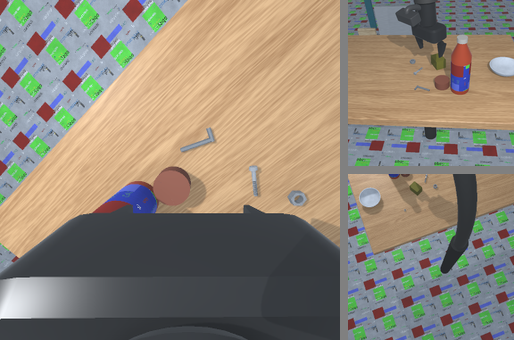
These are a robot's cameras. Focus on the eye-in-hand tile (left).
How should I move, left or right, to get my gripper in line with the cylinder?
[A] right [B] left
B
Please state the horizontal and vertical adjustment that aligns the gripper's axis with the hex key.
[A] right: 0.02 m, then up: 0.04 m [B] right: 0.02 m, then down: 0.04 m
A
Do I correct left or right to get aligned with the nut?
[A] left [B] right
B
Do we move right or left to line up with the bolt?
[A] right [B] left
A
